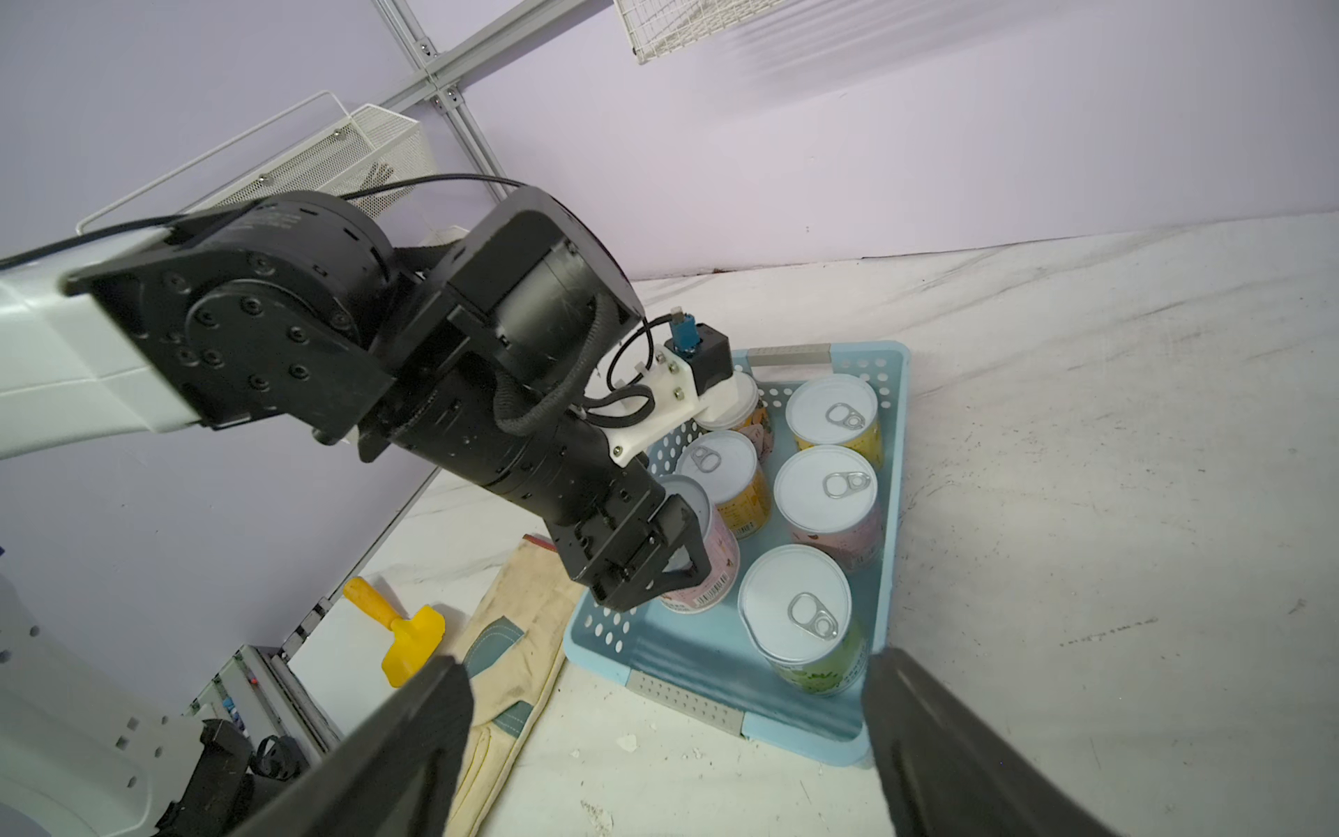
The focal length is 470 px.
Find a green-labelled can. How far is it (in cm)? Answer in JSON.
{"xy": [802, 626], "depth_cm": 30.1}
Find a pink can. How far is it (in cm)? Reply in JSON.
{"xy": [713, 591], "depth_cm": 33.6}
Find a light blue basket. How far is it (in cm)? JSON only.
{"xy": [690, 660], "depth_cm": 37.7}
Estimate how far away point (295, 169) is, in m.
0.602
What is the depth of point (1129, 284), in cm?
43.4
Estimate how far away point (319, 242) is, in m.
0.167
